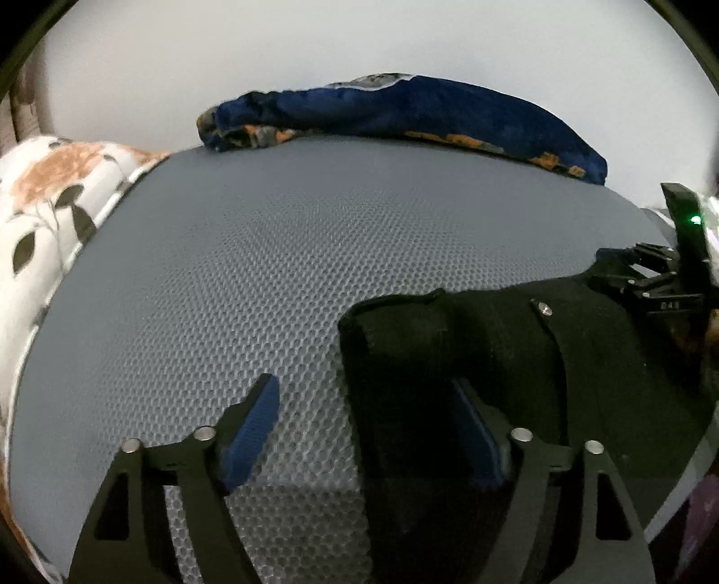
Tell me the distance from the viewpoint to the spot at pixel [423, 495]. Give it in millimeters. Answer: Approx. 97 millimeters.
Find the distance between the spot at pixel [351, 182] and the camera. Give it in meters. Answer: Approx. 0.276 meters.
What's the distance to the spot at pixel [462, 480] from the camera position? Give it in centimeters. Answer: Approx. 9.6 centimeters.
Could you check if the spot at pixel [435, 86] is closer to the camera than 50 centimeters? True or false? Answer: True.
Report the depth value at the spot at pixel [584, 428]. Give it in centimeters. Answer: Approx. 9.7 centimeters.
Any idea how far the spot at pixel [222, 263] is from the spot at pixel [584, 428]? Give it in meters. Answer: Approx. 0.260 meters.
